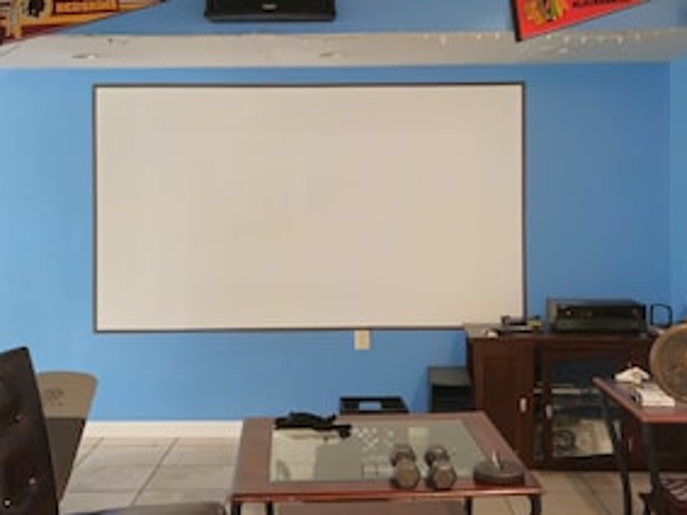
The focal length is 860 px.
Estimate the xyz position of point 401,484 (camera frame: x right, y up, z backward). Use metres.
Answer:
(0.20, -0.76, -2.97)

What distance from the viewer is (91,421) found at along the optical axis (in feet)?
18.4

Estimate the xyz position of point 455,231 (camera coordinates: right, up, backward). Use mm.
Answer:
(712, 171, -5502)

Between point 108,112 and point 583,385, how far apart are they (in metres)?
3.34

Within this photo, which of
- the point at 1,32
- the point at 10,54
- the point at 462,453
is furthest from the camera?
the point at 10,54

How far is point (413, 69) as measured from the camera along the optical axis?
541 centimetres

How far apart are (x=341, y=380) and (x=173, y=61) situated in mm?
2251

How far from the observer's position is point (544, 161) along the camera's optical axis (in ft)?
18.0

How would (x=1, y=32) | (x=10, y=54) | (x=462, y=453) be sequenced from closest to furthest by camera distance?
(x=462, y=453) < (x=1, y=32) < (x=10, y=54)

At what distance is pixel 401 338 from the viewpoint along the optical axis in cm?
556

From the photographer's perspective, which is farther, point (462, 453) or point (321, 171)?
point (321, 171)

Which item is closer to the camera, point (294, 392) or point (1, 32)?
point (1, 32)

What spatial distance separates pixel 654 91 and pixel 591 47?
774mm

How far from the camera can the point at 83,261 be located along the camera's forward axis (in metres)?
5.52

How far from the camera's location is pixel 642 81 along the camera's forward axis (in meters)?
5.44

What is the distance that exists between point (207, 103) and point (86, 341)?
1.71 metres

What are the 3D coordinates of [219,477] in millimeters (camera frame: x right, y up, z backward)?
(-680, -1195, -4818)

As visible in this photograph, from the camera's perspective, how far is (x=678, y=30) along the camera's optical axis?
163 inches

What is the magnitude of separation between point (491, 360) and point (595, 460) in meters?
0.81

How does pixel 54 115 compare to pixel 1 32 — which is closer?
pixel 1 32

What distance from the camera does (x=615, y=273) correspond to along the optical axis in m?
5.53

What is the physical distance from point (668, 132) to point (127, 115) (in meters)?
3.45

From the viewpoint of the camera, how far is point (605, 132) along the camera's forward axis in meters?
5.47
